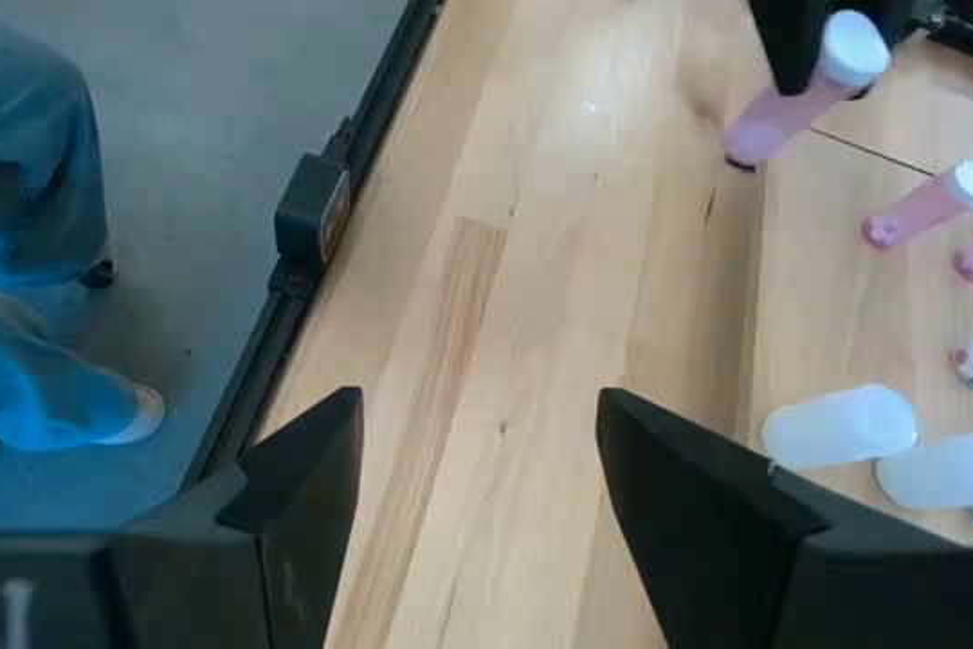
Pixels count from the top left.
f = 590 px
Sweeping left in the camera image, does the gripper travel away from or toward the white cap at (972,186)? Away from
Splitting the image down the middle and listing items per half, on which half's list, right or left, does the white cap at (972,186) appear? Right
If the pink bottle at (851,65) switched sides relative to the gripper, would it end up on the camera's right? No
